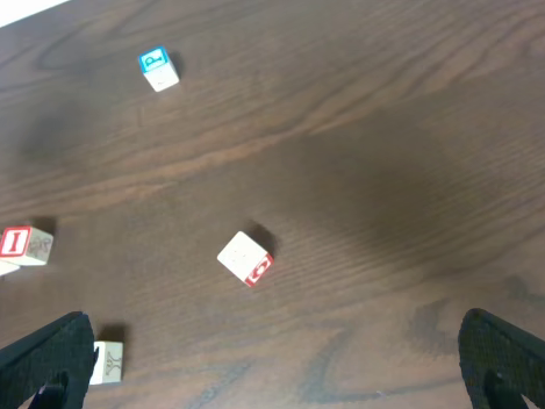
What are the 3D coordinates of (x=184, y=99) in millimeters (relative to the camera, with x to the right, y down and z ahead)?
(-97, -116, 414)

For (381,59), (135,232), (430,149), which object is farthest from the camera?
(381,59)

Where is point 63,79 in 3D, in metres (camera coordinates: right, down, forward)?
(-0.260, -0.155, 0.463)

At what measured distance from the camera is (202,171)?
373mm

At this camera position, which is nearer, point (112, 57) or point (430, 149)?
point (430, 149)

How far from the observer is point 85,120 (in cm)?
43.0

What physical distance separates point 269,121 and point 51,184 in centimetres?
24.3

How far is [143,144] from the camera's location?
400mm

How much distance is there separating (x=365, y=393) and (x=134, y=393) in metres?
0.183

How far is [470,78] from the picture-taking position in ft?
1.173

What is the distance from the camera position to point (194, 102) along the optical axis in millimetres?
410

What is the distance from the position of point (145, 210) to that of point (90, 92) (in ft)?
0.609

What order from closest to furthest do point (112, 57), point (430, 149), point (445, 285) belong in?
point (445, 285)
point (430, 149)
point (112, 57)

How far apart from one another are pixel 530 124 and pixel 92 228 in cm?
41.8

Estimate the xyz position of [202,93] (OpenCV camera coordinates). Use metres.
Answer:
(-0.076, -0.122, 0.413)

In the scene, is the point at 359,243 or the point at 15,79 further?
the point at 15,79

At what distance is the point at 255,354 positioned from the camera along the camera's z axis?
299mm

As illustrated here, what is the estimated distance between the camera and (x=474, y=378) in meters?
0.085

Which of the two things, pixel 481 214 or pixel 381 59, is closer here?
pixel 481 214

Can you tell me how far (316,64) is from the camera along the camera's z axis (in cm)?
39.8

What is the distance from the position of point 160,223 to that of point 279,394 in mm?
184

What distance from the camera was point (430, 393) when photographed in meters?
0.268

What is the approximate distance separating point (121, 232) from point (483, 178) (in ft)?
1.090
